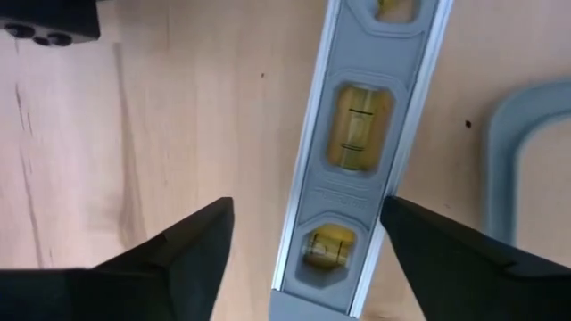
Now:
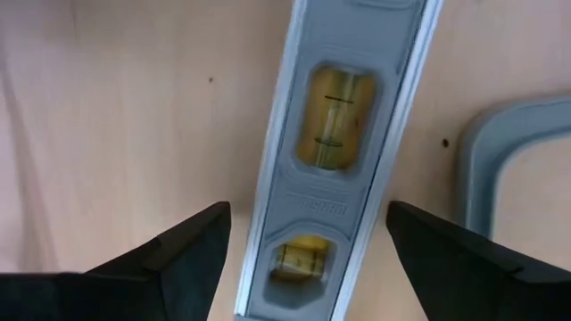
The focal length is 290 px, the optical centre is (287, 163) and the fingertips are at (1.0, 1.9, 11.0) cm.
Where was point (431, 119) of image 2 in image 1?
[452, 104]
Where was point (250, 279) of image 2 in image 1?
[284, 260]
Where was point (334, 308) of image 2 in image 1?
[355, 290]
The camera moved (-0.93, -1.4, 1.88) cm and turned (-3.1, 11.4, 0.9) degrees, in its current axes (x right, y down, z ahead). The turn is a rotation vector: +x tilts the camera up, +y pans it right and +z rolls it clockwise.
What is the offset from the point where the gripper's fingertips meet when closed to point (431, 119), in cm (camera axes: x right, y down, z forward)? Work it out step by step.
Match in image 1: (452, 104)
Lens distortion: small
Without the rotation = (452, 104) rotated by (3.1, -11.4, -0.9) degrees = (383, 91)
Shift in x = 383 - 431 = -48 px
Pixels from centre = 383 - 287 = 96 px
Depth = (focal length * move right - pixels from centre * move ahead) / shift = (290 * (-0.93) - 96 * 1.88) / (-48) = (-269.7 - 180.48) / (-48) = -450.18 / (-48) = 9.4 cm
Right of the camera = (x - centre x) * depth / focal length = (431 - 287) * 9.4 / 290 = 4.7 cm
Down from the camera = (y - centre y) * depth / focal length = (119 - 163) * 9.4 / 290 = -1.4 cm
Offset = (right, down, depth) - fingertips = (4.7, -1.4, 9.4) - (1.0, 1.9, 11.0) = (3.7, -3.3, -1.6) cm
Would closing now pinch that exact spot? no
